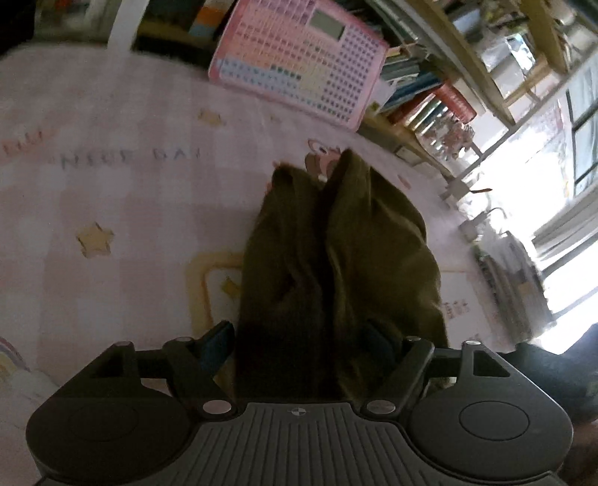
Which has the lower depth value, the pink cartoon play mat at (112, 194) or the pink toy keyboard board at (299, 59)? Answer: pink cartoon play mat
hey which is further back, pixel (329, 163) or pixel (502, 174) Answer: pixel (502, 174)
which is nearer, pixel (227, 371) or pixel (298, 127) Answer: pixel (227, 371)
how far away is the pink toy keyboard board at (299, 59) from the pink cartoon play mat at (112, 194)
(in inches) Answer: 14.3
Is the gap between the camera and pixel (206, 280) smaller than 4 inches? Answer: no
